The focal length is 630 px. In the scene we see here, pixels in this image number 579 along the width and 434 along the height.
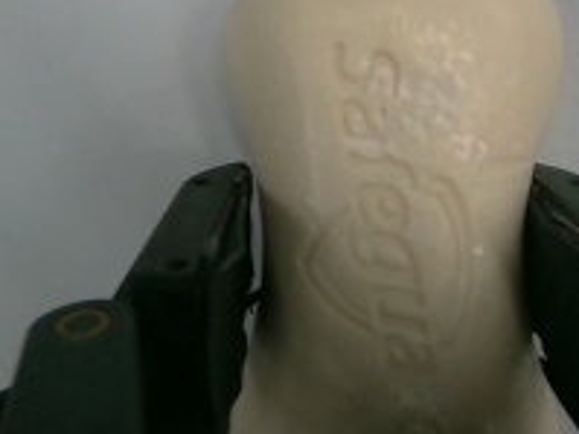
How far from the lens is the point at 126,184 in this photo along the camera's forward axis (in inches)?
4.66

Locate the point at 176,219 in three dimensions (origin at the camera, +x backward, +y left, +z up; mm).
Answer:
(-82, 14, 0)

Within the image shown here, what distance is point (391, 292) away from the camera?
3.04 inches

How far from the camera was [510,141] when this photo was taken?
78 mm

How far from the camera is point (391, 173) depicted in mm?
76

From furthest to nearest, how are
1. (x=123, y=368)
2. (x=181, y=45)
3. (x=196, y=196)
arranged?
(x=181, y=45) → (x=196, y=196) → (x=123, y=368)

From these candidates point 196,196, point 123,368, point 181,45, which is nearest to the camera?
point 123,368

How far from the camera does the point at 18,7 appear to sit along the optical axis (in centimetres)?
11.6

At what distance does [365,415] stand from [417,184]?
0.029 metres

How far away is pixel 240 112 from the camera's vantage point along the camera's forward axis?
0.086 metres

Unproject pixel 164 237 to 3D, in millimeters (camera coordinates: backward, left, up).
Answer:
(-78, 15, -2)

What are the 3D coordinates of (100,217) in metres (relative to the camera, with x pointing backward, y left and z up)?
(-0.119, 0.035, 0.000)

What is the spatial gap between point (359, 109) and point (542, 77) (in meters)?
0.026

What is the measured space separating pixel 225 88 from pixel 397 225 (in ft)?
0.171

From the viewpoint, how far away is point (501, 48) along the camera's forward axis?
0.249ft

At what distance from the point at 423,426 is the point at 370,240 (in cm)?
2.4

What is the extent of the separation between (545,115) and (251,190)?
0.140ft

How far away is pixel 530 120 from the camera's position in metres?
0.080

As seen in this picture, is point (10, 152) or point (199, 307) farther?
point (10, 152)

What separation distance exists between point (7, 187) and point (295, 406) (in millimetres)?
71

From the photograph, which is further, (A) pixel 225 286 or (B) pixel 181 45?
(B) pixel 181 45

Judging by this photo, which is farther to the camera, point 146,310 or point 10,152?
point 10,152

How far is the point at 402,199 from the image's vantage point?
0.076m
